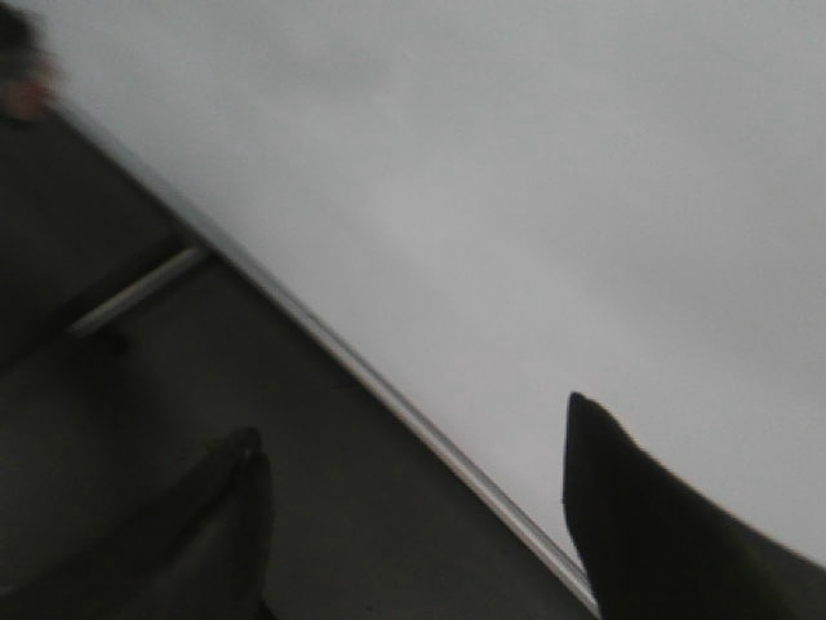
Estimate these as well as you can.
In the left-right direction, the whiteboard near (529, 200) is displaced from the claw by 67 millimeters to the right.
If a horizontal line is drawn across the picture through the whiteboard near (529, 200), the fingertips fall below it.
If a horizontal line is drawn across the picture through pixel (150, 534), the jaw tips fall above it.
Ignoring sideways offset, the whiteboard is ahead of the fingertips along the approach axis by 276 millimeters.
